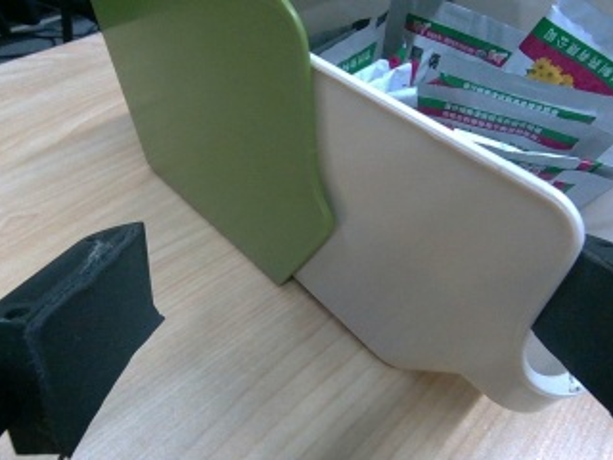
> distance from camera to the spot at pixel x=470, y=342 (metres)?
It's roughly 0.104 m from the lens.
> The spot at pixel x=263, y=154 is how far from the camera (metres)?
The depth is 0.138 m.
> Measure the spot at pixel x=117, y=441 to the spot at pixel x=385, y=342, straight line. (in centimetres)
Best guess: 10.6 cm.
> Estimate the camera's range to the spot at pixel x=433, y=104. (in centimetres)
That's 17.0 cm.
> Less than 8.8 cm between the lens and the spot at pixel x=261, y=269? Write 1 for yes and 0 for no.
0
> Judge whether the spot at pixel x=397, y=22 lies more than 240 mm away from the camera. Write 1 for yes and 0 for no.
0
